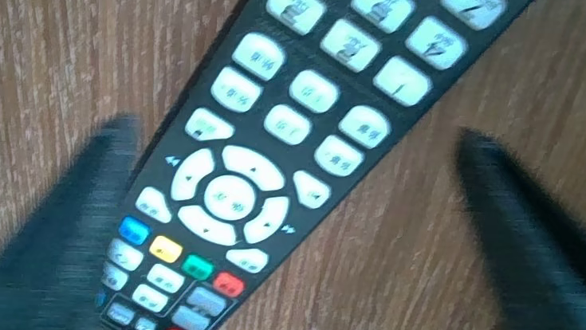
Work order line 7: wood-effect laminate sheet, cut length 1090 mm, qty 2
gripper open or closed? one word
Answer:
open
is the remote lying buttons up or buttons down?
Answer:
buttons up
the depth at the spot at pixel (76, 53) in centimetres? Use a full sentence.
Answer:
The spot at pixel (76, 53) sits 13.6cm from the camera.
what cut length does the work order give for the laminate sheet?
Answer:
The work order gives a cut length of 1090 mm.
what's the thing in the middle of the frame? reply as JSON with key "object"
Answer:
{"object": "remote control"}
